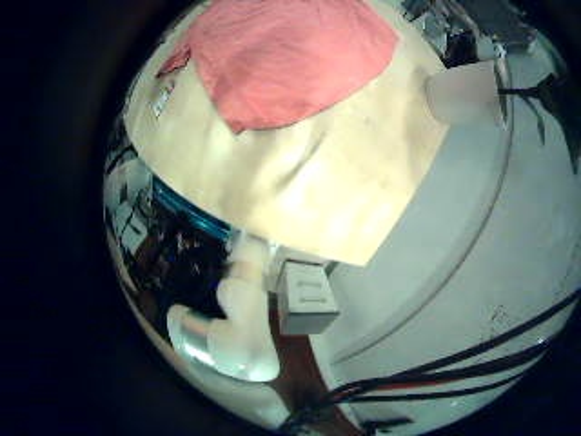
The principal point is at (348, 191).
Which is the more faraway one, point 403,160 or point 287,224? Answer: point 403,160
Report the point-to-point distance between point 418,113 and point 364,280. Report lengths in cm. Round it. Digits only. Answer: 109
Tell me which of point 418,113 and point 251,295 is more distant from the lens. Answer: point 418,113
